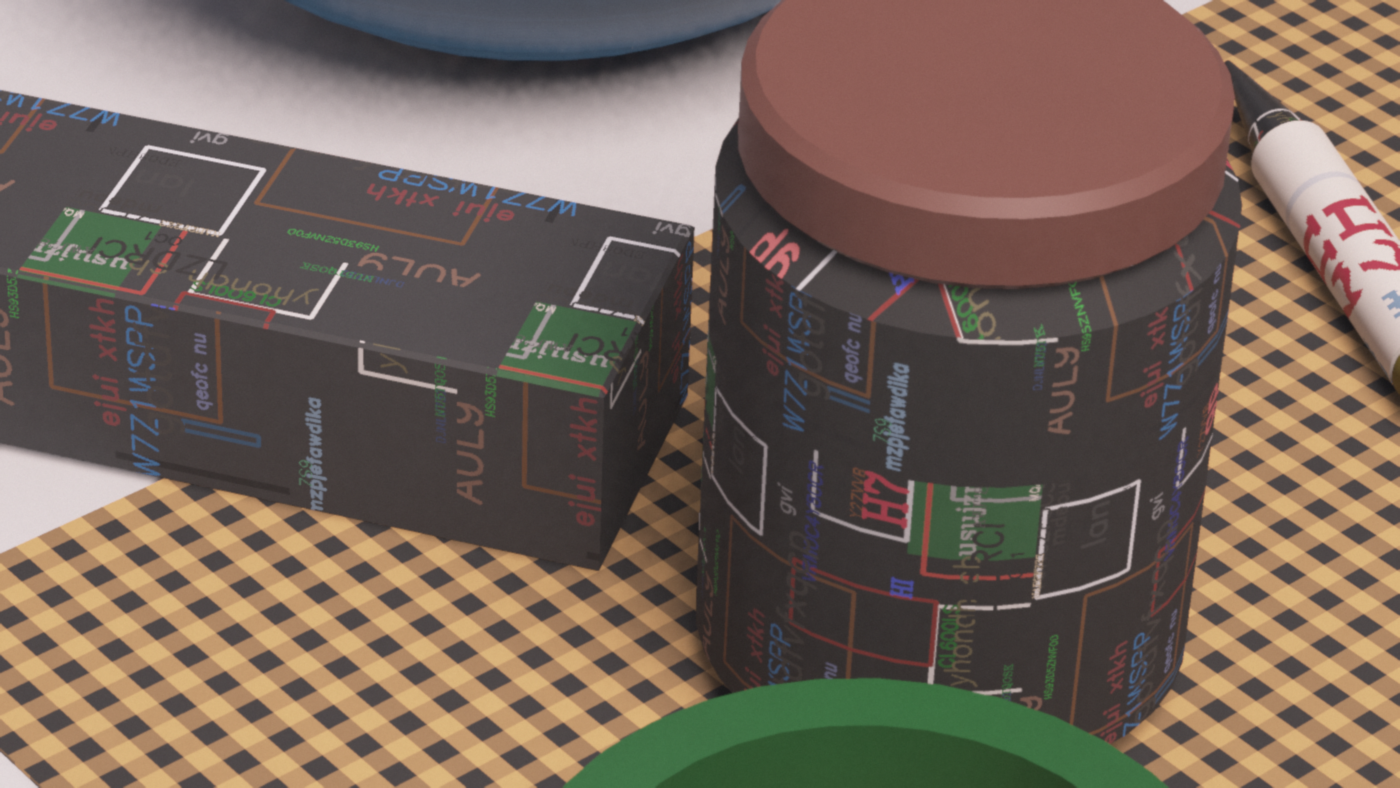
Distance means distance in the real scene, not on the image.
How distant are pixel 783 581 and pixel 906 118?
0.074 meters

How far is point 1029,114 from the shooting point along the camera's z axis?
2.017ft

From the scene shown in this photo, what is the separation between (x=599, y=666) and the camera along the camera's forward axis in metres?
0.681

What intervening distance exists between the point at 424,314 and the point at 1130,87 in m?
0.129

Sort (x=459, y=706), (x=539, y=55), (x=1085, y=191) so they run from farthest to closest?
(x=539, y=55) → (x=459, y=706) → (x=1085, y=191)

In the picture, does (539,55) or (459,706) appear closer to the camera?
(459,706)

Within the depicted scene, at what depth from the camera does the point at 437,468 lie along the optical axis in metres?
0.695

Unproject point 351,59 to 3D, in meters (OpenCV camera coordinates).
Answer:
(-0.064, -0.062, 0.819)

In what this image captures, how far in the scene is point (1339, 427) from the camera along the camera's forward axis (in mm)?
737

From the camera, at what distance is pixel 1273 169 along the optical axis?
30.69 inches

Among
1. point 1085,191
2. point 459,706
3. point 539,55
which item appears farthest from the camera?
point 539,55

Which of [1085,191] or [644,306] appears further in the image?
[644,306]

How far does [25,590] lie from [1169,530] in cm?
18.0

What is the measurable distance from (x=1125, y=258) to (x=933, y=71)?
40mm

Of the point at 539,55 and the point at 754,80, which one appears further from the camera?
the point at 539,55

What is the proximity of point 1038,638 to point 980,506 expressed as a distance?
2.7cm

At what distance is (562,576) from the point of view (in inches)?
27.47

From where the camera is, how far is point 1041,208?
598mm

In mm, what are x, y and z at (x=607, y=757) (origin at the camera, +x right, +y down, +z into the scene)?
(-12, 48, 591)

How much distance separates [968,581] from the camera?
63.1 cm

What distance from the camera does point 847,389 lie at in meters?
0.617

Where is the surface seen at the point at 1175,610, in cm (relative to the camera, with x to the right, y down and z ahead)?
(7.1, 3.2, 66.0)

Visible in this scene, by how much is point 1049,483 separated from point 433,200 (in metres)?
0.140
